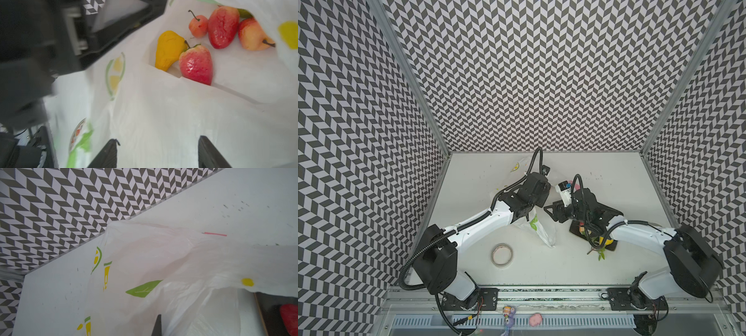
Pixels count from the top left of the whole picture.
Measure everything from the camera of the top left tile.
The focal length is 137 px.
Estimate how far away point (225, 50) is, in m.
0.252
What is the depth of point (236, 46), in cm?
24.7
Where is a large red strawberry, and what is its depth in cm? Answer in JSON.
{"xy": [223, 26], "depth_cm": 24.5}
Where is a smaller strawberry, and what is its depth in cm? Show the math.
Position in the image: (196, 64)
Edge pixels: (192, 79), (203, 45)
Size in pixels = sqrt((203 - 192)^2 + (79 - 45)^2) = 36 px
True size: about 6.1 cm
Distance from the camera = focal length * true size / size in pixels = 137 * 6.1 / 36 = 23.2 cm
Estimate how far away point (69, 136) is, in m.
0.352
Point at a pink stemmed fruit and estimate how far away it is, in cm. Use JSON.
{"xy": [252, 34], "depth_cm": 21.9}
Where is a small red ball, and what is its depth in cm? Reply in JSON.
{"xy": [198, 25], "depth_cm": 27.7}
